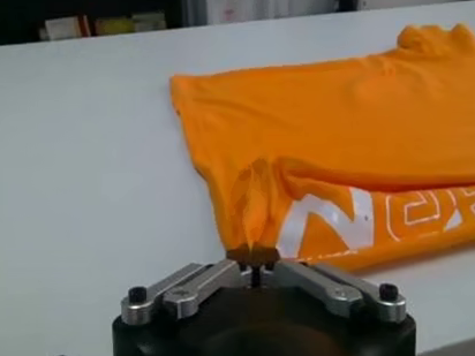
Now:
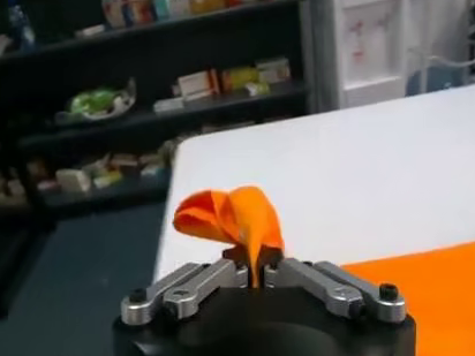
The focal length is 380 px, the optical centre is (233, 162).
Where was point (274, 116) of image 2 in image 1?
hidden
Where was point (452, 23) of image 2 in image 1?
out of view
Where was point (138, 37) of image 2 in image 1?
out of view
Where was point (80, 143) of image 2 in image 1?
out of view
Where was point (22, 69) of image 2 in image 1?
out of view
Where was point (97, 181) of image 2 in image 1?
out of view
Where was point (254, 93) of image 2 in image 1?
hidden
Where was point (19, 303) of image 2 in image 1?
out of view
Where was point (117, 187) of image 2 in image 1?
out of view
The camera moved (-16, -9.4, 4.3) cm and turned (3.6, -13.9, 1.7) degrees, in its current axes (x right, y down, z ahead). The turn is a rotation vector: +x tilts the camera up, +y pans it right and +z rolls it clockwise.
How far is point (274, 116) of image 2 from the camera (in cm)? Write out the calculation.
Same point in image 1: hidden, so can't triangulate
Estimated depth ≈ 195.7 cm
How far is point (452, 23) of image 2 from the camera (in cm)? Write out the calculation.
Same point in image 1: out of view, so can't triangulate
Estimated depth ≈ 183.9 cm
